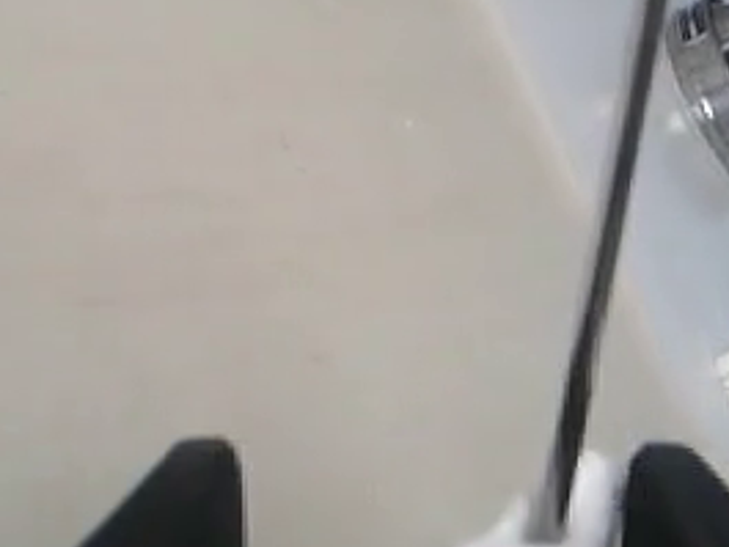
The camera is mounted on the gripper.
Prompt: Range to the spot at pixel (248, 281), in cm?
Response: 52.7

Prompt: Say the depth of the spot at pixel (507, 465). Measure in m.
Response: 0.640

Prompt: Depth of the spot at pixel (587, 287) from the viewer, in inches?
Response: 31.6

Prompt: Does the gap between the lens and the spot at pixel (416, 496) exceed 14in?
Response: yep

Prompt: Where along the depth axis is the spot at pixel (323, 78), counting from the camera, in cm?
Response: 66.1

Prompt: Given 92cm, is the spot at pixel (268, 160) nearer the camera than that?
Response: yep

